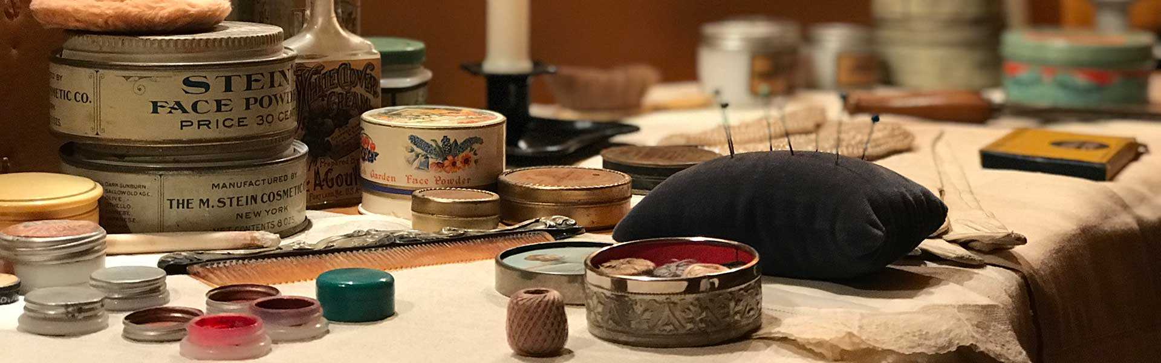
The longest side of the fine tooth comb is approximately 6.7 inches.
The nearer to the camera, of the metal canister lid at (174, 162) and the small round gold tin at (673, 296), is the small round gold tin.
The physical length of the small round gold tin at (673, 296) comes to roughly 2.4 inches.
